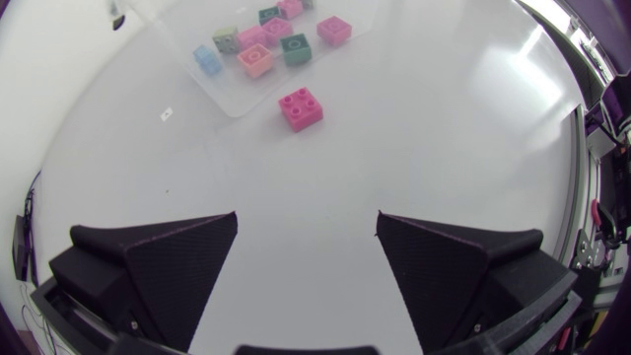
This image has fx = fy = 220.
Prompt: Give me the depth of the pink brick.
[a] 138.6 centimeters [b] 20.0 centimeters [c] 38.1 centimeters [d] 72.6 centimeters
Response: [b] 20.0 centimeters

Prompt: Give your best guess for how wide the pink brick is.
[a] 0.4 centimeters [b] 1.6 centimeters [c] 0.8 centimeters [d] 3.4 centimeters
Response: [d] 3.4 centimeters

